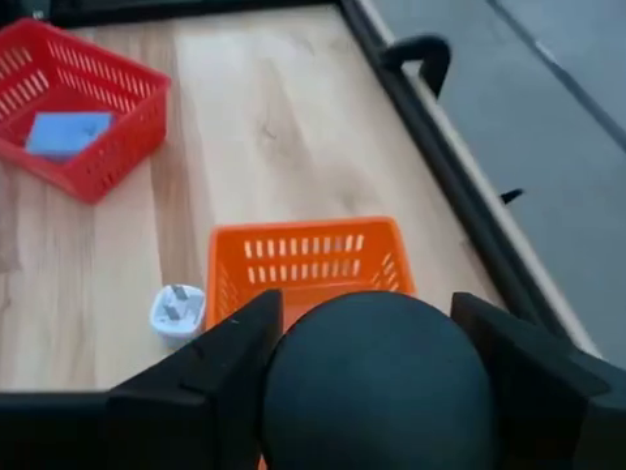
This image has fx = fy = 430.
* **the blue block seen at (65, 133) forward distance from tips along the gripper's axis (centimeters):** 22.6
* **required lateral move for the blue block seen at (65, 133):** left
